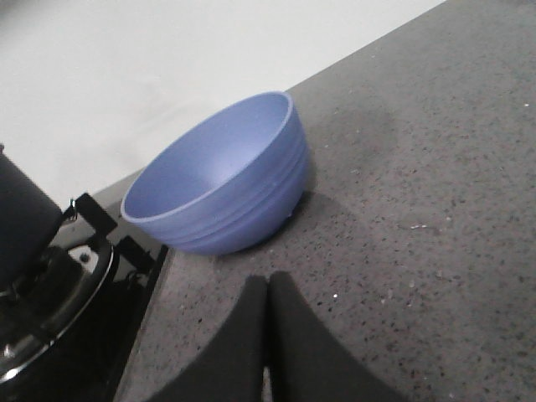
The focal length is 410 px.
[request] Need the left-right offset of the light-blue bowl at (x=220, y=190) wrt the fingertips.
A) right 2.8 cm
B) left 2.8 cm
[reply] B)
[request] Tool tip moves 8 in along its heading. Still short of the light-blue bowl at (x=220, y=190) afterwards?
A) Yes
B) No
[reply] B)
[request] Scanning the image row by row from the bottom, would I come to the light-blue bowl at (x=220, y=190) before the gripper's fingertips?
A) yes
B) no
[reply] B)
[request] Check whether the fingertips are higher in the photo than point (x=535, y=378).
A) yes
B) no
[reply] A)
